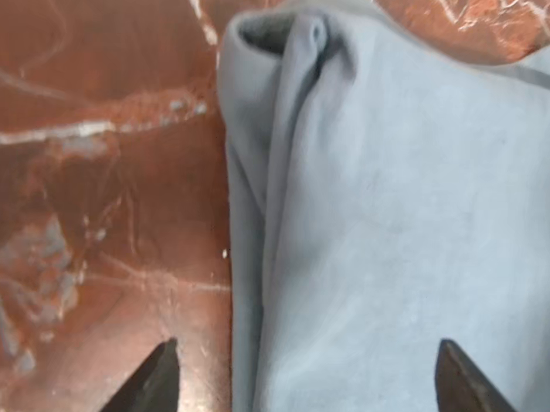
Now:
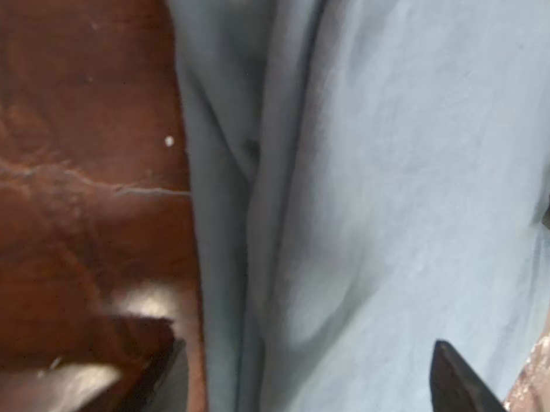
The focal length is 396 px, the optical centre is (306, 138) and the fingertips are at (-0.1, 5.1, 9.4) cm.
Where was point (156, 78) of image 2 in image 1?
[215, 217]
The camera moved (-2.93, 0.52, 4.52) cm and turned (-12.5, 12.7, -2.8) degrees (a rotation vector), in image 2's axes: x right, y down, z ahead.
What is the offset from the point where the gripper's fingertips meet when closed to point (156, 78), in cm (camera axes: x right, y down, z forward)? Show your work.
Same point in image 1: (215, 217)
Lens distortion: small, but non-square pixels can throw off triangulation
Depth by eye ≈ 8.2 cm
Right of the camera = (x - centre x) × depth / focal length = (156 - 306) × 8.2 / 396 = -3.1 cm
Down from the camera = (y - centre y) × depth / focal length = (78 - 138) × 8.2 / 396 = -1.2 cm
Offset = (right, down, depth) - fingertips = (-3.1, -1.2, 8.2) - (-0.1, 5.1, 9.4) = (-3.0, -6.3, -1.2) cm
If I closed now, would that point be between the fingertips? no
